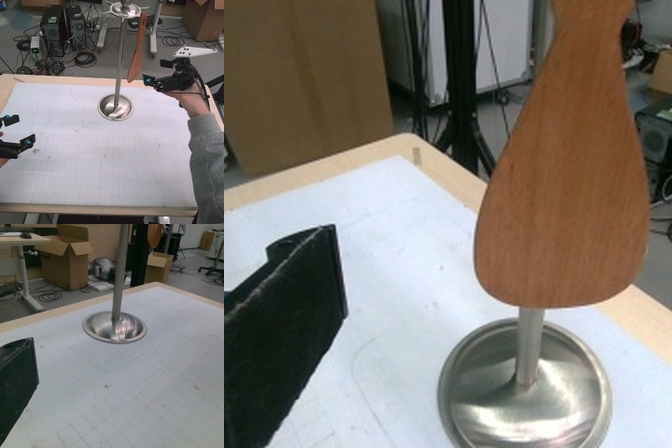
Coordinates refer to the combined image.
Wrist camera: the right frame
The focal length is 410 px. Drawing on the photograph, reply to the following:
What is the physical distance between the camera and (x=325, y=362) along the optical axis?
0.39 meters

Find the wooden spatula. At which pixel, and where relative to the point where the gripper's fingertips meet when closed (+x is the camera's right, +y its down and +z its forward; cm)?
(568, 176), offset (2.5, -2.5, 4.0)

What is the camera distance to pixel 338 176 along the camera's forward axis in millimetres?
652

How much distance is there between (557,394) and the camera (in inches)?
13.04

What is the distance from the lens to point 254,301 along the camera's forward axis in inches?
2.45

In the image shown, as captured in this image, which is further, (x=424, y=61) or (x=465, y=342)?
(x=424, y=61)

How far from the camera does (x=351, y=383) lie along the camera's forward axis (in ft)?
1.21

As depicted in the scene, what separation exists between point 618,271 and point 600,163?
0.06m

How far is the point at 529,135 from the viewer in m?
0.14

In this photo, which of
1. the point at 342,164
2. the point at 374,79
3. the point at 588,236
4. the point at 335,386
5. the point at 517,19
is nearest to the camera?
the point at 588,236

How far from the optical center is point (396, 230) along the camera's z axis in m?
0.53

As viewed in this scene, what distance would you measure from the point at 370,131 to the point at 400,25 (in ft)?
1.85

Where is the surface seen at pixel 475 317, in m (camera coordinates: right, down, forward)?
(0.029, 0.096, 0.413)

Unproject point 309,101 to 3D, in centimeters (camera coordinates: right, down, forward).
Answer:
(-61.5, -54.8, 189.0)

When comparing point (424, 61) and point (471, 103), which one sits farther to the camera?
point (471, 103)

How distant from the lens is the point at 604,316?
0.40 meters

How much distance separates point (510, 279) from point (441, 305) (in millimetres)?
254

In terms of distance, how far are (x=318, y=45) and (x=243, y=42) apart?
0.28 m
